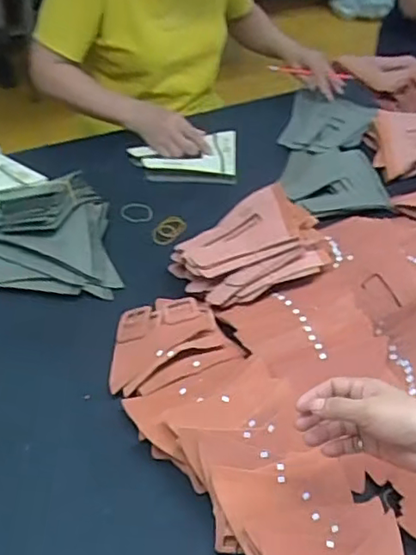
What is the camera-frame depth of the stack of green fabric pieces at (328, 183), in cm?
104.4
